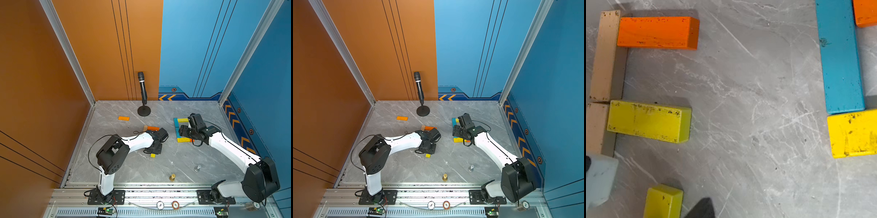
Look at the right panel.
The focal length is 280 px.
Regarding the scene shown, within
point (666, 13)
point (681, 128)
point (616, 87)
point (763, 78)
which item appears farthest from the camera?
point (616, 87)

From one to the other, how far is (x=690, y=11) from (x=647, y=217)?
18.6 cm

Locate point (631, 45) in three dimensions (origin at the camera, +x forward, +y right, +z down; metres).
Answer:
(0.324, -0.098, -0.064)

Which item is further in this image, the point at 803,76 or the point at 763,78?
the point at 763,78

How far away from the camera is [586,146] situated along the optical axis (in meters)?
0.36

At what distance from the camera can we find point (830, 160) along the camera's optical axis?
225 millimetres

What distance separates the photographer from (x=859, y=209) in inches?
8.46

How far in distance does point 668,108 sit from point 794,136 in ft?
0.40

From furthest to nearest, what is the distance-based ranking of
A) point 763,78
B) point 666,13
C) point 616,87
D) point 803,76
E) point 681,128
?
point 616,87, point 666,13, point 681,128, point 763,78, point 803,76

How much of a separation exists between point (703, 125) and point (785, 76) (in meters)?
0.09

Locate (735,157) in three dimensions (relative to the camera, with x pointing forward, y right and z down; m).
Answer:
(0.274, 0.007, 0.039)

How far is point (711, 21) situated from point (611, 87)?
0.407ft

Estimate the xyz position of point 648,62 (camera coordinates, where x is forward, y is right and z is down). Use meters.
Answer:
(0.331, -0.082, -0.049)

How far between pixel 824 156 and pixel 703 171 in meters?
0.12

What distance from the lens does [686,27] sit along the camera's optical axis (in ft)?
0.93

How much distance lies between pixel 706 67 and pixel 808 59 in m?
0.10

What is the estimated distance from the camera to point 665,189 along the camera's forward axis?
1.000 ft

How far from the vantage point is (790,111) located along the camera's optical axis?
243 mm

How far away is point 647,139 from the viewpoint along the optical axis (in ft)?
1.09

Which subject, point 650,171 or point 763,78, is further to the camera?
point 650,171

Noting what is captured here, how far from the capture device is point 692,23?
285 mm

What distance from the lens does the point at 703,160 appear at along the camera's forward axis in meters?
0.29

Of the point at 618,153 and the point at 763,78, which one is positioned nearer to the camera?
the point at 763,78
